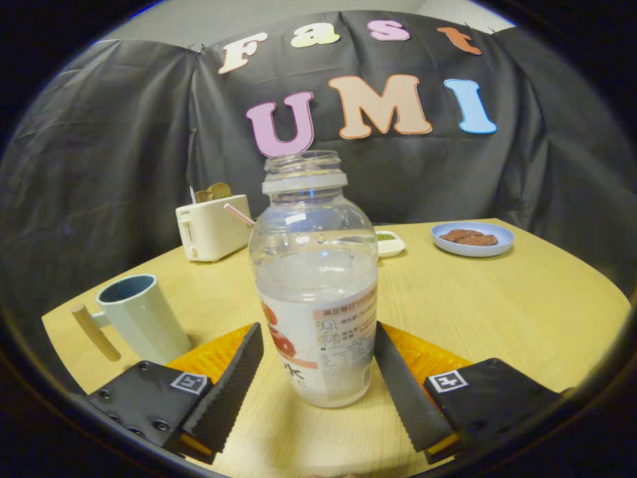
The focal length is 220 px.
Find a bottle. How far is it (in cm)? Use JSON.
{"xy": [314, 239], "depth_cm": 9.3}
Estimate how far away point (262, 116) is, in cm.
78.1
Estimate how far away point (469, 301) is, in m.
0.231
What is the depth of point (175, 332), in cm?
16.7
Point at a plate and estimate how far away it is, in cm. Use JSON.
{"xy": [470, 250], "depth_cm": 35.2}
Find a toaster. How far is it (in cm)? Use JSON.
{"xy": [213, 233], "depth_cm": 49.4}
